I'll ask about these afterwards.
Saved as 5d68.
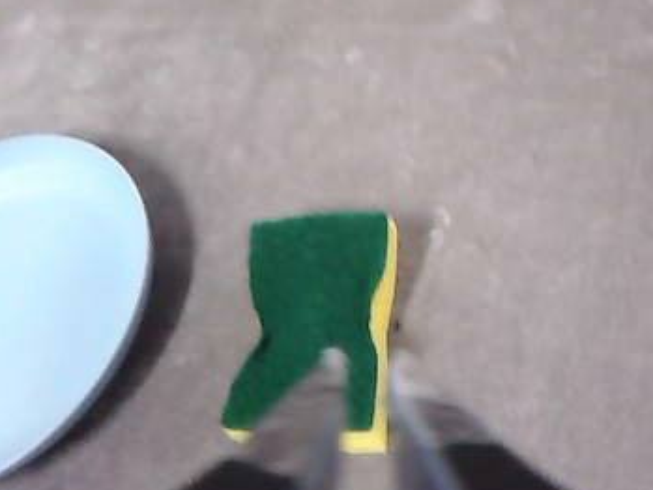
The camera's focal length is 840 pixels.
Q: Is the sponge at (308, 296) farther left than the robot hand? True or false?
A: True.
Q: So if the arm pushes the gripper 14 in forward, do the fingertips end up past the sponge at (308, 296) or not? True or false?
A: True.
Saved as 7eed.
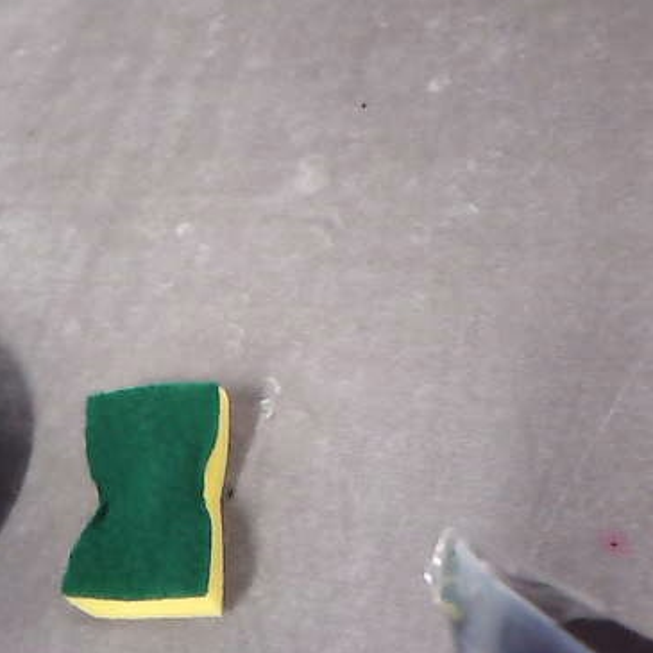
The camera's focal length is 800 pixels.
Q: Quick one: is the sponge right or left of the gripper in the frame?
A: Left.
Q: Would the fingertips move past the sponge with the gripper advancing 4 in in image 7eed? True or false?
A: False.
